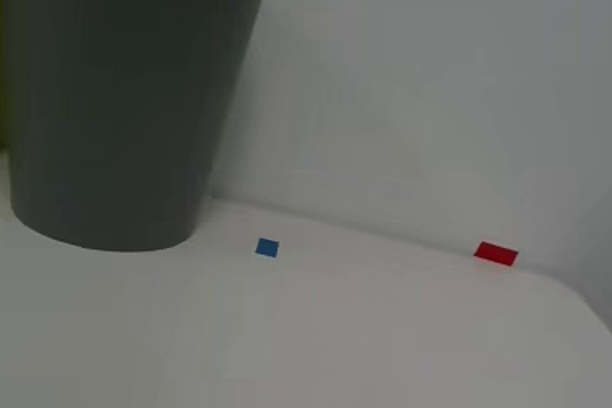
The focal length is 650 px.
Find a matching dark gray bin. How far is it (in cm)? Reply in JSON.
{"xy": [119, 84], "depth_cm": 43.8}
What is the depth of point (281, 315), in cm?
47.6
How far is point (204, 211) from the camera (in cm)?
63.6
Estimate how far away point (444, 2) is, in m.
0.590
